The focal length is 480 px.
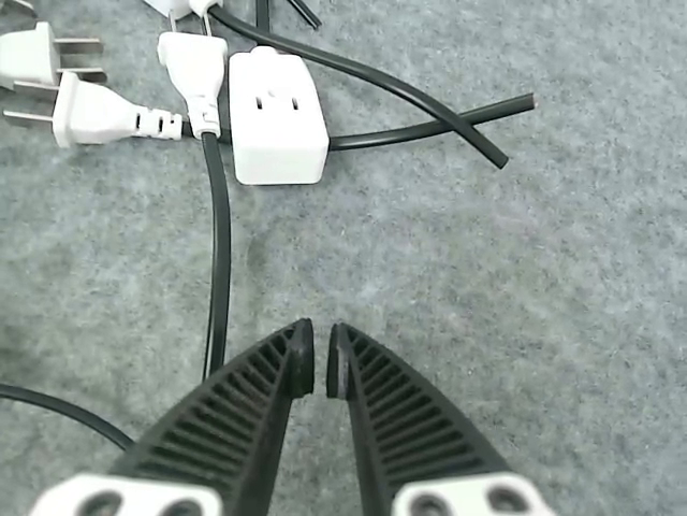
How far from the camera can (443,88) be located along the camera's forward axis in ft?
0.700

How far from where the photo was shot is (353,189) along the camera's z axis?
18.6 cm

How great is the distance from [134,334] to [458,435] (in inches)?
4.20

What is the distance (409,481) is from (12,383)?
122 mm

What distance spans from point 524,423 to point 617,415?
39mm

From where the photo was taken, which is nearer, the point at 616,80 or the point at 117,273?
the point at 117,273

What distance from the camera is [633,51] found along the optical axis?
25.2 centimetres

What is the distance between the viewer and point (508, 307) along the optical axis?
183mm

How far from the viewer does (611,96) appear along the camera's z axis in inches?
9.29

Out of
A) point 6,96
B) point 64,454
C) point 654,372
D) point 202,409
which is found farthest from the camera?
point 654,372

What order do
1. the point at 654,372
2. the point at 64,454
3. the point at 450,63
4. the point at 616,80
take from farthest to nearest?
the point at 616,80 > the point at 450,63 > the point at 654,372 > the point at 64,454

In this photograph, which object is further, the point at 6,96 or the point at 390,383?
the point at 6,96

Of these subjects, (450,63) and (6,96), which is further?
(450,63)

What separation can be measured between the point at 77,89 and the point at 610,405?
0.217 meters

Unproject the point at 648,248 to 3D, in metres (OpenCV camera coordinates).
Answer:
(0.126, -0.004, 0.209)

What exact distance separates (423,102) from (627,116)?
0.124 metres

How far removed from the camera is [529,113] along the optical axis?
22.0 cm

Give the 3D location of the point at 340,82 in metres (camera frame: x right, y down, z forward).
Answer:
(-0.006, -0.073, 0.202)

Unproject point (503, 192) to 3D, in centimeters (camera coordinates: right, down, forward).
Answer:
(6.2, -2.7, 20.1)

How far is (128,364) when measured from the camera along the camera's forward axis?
5.79 inches

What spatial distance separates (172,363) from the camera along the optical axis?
0.150 meters

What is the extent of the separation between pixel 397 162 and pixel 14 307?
0.458ft

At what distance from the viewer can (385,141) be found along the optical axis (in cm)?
18.9
